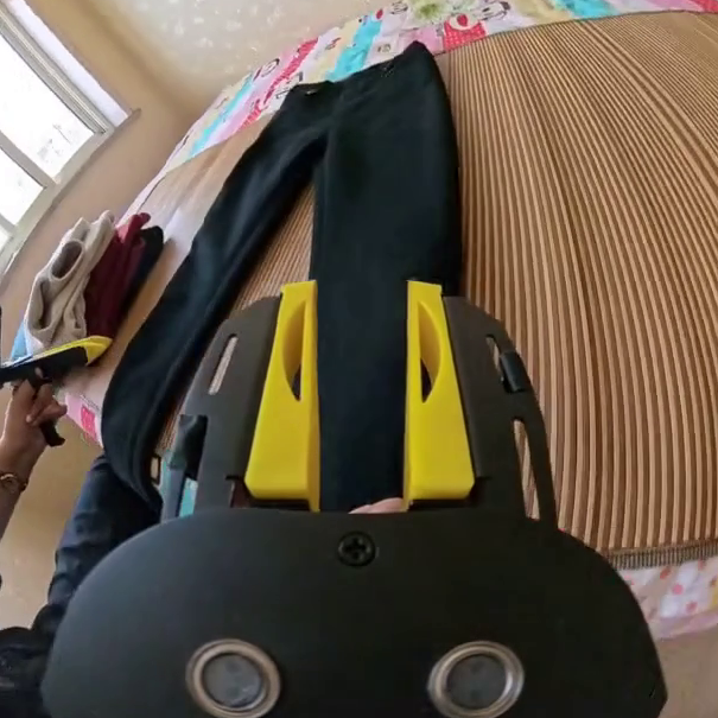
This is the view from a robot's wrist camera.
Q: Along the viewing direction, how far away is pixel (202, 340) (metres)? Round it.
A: 0.35 metres
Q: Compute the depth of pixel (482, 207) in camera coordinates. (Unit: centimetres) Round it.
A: 25 centimetres
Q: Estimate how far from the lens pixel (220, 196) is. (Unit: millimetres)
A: 471 millimetres
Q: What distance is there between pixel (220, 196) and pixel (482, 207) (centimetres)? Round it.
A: 42 centimetres
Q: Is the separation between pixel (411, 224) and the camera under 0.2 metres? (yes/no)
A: no
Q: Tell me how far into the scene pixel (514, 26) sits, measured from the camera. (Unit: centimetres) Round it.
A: 35 centimetres
